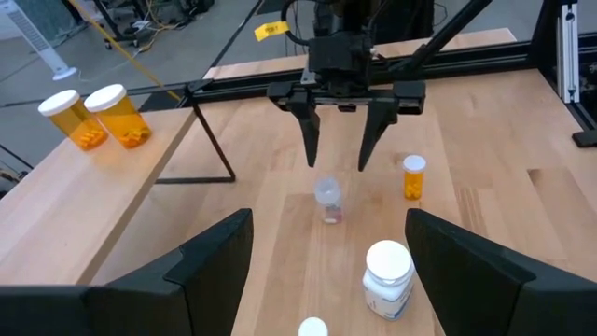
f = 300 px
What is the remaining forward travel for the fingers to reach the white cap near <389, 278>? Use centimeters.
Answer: roughly 11.5 cm
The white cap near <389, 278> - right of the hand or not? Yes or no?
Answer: yes
